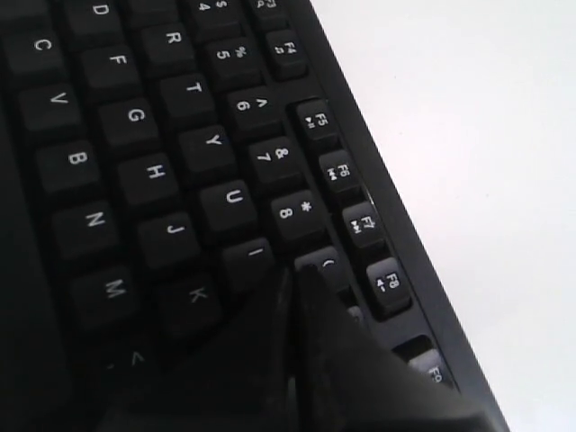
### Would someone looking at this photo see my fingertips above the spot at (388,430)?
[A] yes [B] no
A

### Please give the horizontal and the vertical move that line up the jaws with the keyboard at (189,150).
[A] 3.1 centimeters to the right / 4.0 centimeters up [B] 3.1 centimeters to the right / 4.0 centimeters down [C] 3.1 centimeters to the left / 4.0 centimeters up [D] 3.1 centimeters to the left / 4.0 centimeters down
C

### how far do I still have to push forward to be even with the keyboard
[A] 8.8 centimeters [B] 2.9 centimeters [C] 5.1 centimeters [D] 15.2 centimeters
B

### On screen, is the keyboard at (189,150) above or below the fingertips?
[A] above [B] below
A

